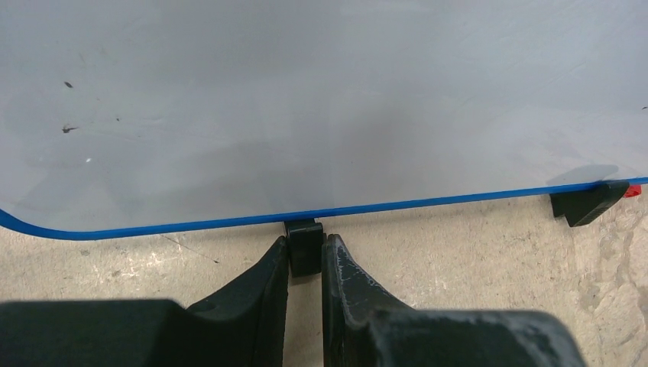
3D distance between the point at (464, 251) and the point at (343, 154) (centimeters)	9
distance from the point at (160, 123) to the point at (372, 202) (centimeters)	9
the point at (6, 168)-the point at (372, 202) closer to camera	point at (6, 168)
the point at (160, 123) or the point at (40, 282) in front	point at (160, 123)
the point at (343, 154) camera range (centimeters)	12
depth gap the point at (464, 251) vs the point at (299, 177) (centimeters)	5
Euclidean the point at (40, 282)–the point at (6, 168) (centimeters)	6
